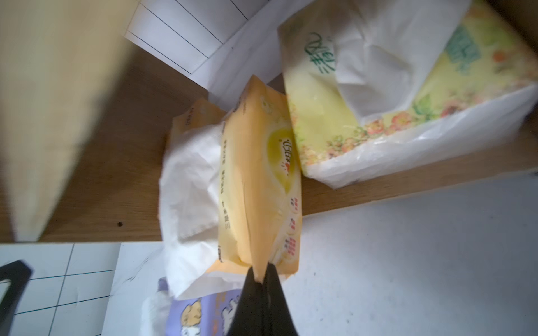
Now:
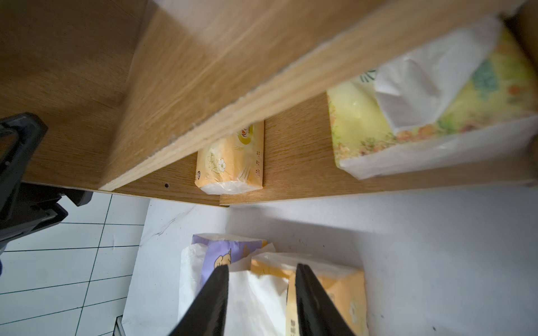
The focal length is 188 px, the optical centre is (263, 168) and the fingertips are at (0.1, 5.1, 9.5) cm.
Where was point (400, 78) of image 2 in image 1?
[363, 65]
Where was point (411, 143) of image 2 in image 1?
[385, 137]
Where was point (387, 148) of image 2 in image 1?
[358, 146]
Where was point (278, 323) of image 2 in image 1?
out of view
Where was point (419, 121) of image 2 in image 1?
[388, 107]
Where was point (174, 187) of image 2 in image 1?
[131, 225]
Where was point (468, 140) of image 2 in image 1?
[452, 125]
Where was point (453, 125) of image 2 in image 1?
[432, 108]
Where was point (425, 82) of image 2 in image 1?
[391, 60]
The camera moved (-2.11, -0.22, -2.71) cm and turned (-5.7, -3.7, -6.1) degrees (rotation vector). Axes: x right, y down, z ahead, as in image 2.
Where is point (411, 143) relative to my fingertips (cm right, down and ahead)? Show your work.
Match in image 1: (385, 137)
Lens distortion: small
Without the rotation = (385, 137) rotated by (5.7, 3.7, 6.1) degrees = (409, 130)
Disparity in y = 130 - 143 = -13 px
Pixels from centre = 130 - 168 = -38 px
Depth = (focal length · move down - pixels from centre · move ahead) / disparity = (188 · (-0.22) - (-38) · (-2.71)) / (-13) = (-41.36 - 102.98) / (-13) = -144.34 / (-13) = 11.1 cm
Right of the camera ≈ 8.8 cm
Down from the camera ≈ -1.3 cm
Offset = (right, down, depth) - fingertips = (8.8, -1.3, 11.1) - (0.1, 5.1, 9.5) = (8.7, -6.4, 1.6) cm
If I closed now, would that point be between the fingertips? no
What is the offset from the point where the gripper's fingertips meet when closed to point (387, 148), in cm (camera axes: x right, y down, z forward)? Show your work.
Match in image 1: (358, 146)
Lens distortion: small
Without the rotation = (358, 146) rotated by (5.7, 3.7, 6.1) degrees = (378, 137)
Disparity in y = 137 - 148 = -11 px
Pixels from centre = 137 - 168 = -31 px
Depth = (focal length · move down - pixels from centre · move ahead) / disparity = (188 · (-0.22) - (-31) · (-2.71)) / (-11) = (-41.36 - 84.01) / (-11) = -125.37 / (-11) = 11.4 cm
Right of the camera = (x - centre x) · depth / focal length = (387 - 263) · 11.4 / 188 = 7.5 cm
Down from the camera = (y - centre y) · depth / focal length = (148 - 168) · 11.4 / 188 = -1.2 cm
Offset = (right, down, depth) - fingertips = (7.5, -1.2, 11.4) - (0.1, 5.1, 9.5) = (7.4, -6.3, 1.9) cm
If I closed now, would that point be between the fingertips? no
